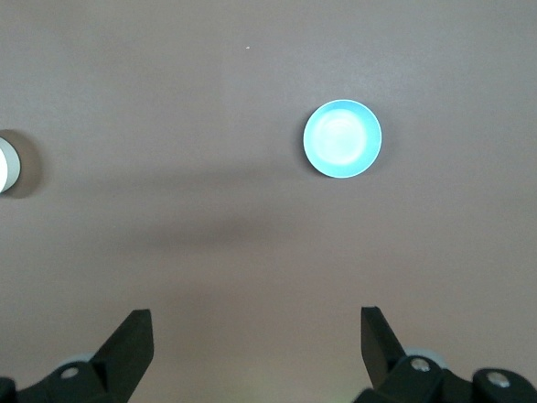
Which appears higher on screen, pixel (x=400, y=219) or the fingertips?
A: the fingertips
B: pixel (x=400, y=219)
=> B
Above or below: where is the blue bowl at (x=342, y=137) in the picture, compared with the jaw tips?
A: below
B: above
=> B
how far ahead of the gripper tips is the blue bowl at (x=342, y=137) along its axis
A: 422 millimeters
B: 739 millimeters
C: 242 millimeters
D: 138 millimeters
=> A
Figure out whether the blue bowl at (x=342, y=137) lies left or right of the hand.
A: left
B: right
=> B
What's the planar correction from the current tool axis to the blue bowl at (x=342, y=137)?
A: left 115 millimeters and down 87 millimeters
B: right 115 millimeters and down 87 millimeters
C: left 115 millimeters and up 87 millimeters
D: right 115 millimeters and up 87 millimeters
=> D
